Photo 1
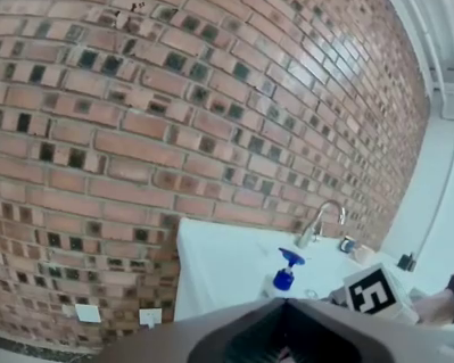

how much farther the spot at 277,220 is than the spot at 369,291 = 0.540m.
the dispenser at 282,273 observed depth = 0.218m.
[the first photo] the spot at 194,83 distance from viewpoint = 0.474m.
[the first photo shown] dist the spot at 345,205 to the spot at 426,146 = 1.446m.
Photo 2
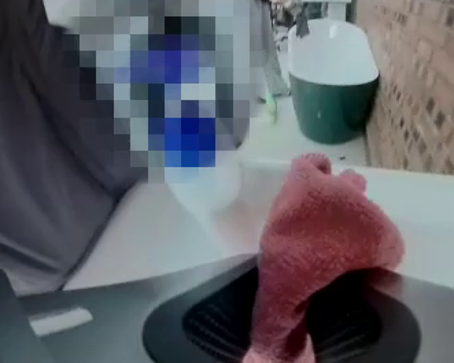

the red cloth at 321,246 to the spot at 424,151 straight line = 0.621m.
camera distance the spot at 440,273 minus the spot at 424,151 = -0.296m.
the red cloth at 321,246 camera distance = 0.070m.
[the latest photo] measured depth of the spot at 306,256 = 0.071m.
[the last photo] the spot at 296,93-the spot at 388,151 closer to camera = The spot at 388,151.
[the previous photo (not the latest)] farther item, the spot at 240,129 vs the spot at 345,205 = The spot at 345,205.
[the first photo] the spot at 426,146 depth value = 1.018m.
